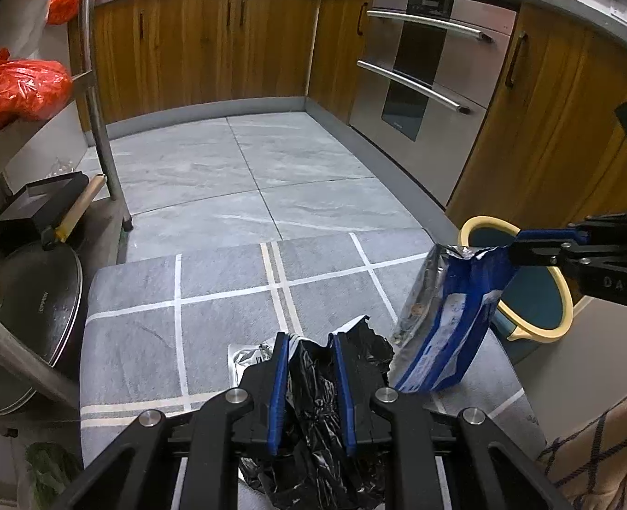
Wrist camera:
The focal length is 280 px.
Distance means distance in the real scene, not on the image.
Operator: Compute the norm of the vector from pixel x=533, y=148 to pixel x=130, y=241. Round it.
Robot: About 40 in.
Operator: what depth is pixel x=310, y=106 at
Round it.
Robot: About 55 in.
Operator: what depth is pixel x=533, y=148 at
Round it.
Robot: About 17 in.
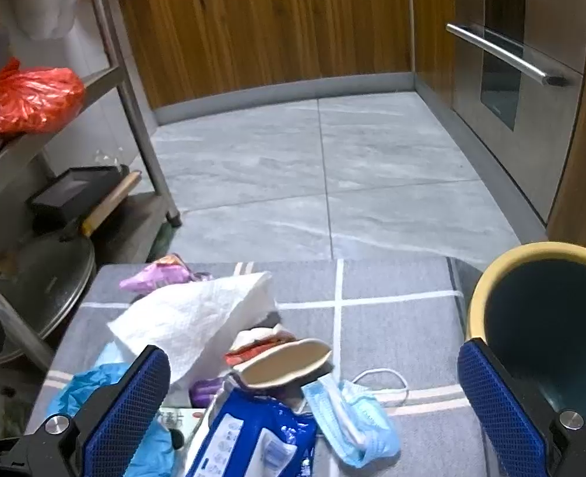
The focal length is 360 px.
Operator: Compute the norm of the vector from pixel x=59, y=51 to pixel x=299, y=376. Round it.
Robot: About 48 in.
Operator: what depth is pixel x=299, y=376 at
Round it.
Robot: About 12 in.
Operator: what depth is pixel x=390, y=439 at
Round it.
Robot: About 10 in.
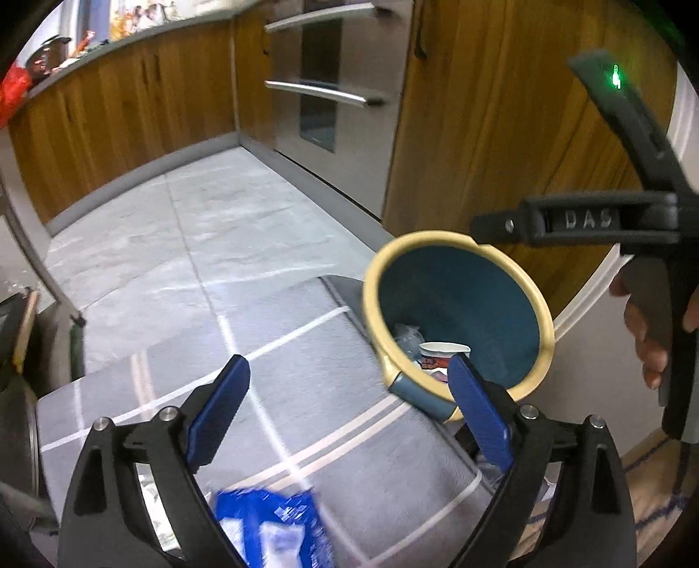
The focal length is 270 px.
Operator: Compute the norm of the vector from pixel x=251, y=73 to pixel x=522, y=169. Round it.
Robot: About 43 in.
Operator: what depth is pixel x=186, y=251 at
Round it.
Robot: About 27 in.
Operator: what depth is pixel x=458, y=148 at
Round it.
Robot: About 15 in.
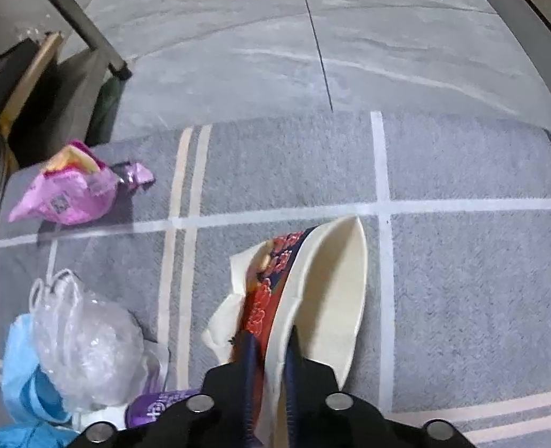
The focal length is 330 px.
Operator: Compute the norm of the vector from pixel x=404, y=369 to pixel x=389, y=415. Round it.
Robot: About 1 in.
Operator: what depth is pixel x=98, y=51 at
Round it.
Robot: About 21 in.
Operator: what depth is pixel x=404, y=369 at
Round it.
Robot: About 6 in.
